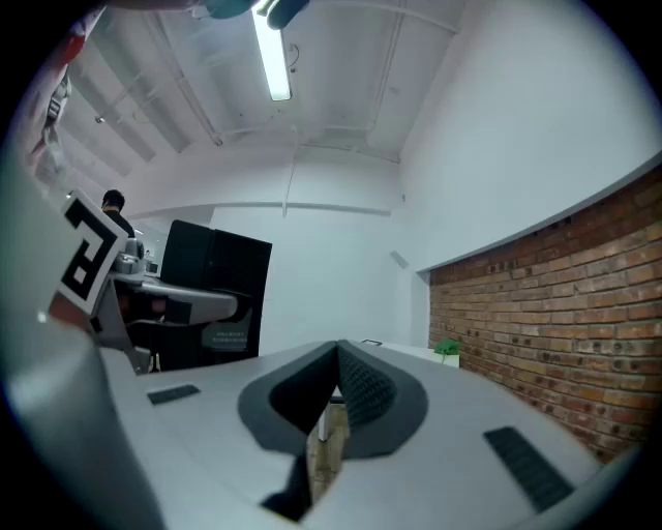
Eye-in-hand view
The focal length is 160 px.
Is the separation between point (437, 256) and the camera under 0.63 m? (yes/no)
No.
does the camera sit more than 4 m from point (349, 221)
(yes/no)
No.
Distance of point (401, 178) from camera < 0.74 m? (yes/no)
No.
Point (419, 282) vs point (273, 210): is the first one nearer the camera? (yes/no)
Yes.
